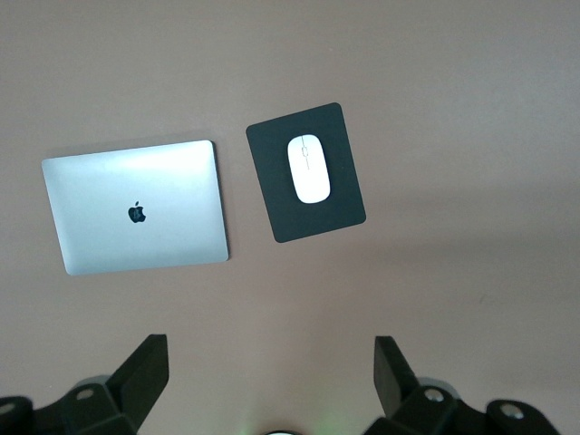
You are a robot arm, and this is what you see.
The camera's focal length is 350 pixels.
### From the point at (258, 393), how far is the point at (289, 140)? Use centimeters. Just the number.
47.8

### the depth at the point at (390, 294)? Use centimeters. Just the number.
63.1

### From where this photo was taken, how far away is the point at (499, 183)? Use centimeters. Just the number.
59.1

### what is distance of the point at (439, 186) to the camera
Use centimeters. Just the number.
59.5

### How far away from the viewer does the point at (289, 140) sit? Use centimeters. Just the number.
58.9

### Going by depth from the camera, is the point at (258, 393) the nearer one relative to the point at (482, 51)?
No.

### Give the depth of the point at (27, 215) relative to the camera. Use centimeters. Just the number.
62.6

